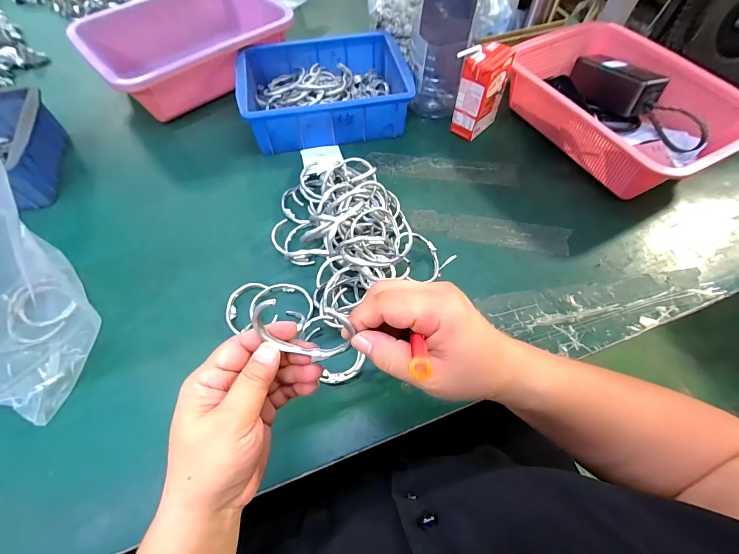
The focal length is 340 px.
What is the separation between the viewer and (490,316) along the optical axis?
14.90 inches

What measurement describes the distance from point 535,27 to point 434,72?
239mm

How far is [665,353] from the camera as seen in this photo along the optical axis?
109.5cm

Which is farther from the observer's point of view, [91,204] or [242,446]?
[91,204]

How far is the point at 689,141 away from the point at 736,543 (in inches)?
19.33

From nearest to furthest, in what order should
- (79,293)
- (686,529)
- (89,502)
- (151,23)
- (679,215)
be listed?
(686,529), (89,502), (79,293), (679,215), (151,23)

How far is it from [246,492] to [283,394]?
0.215 feet

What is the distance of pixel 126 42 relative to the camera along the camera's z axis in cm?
56.3

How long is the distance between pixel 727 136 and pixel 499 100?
0.291 metres

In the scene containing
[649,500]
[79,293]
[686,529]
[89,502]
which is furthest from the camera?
[79,293]

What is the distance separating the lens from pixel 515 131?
1.699 ft

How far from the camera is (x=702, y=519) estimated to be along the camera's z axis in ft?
0.583

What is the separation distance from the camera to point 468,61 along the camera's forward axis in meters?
0.435

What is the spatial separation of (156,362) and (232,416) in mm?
204

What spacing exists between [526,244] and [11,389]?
56.1 cm

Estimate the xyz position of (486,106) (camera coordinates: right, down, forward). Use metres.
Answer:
(0.170, -0.248, 0.488)

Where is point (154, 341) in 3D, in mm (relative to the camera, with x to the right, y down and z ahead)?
(-228, 69, 357)

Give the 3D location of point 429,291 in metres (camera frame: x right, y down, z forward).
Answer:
(0.036, 0.009, 0.203)

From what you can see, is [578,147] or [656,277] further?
[578,147]

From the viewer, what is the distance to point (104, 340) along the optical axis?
35.2cm

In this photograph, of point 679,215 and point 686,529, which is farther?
point 679,215

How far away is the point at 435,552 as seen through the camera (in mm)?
176

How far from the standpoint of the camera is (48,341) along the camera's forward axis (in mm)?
350
